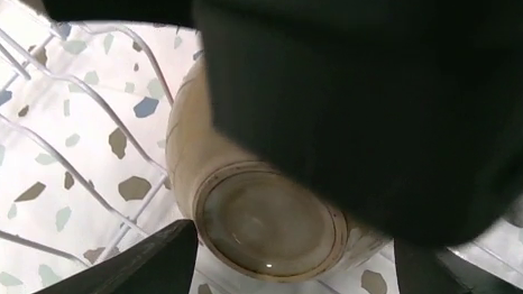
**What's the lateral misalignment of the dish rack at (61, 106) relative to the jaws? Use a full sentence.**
Lining my fingers up with the dish rack at (61, 106) takes a sideways move of 148 mm left.

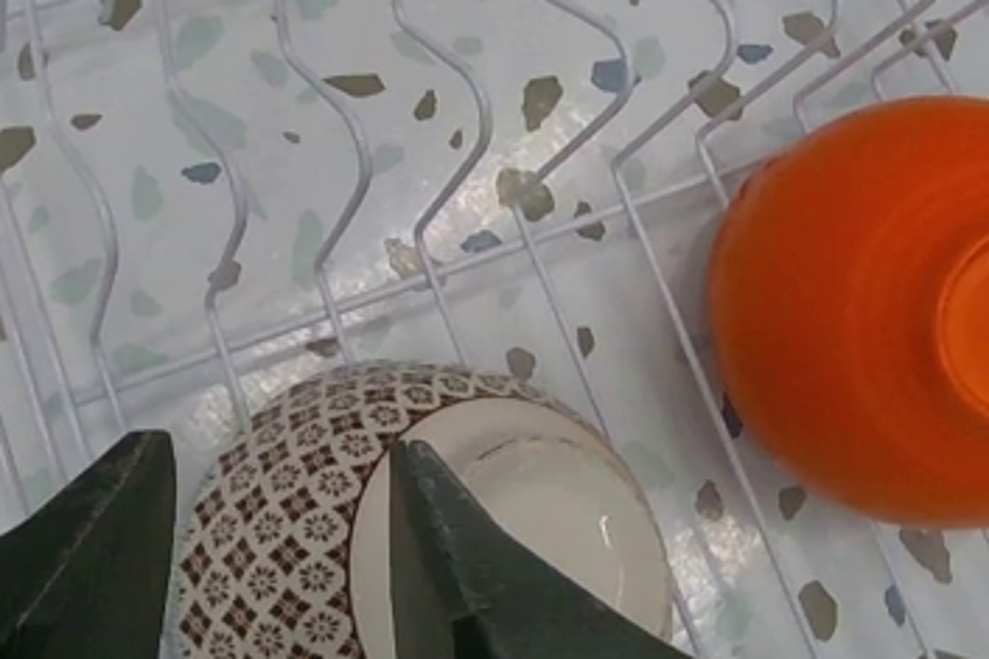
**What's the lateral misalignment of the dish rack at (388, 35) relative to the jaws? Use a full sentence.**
Lining my fingers up with the dish rack at (388, 35) takes a sideways move of 24 mm right.

